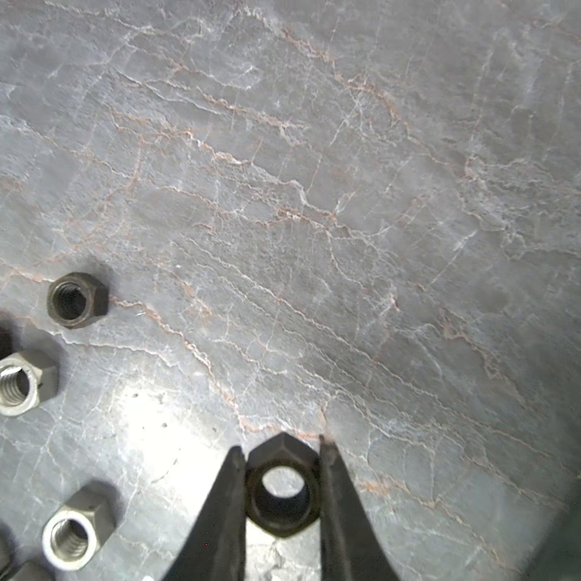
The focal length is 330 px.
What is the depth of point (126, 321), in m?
0.15
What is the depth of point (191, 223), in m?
0.15
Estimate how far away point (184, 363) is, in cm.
14.7
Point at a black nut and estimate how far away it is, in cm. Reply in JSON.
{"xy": [281, 515], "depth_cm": 8.4}
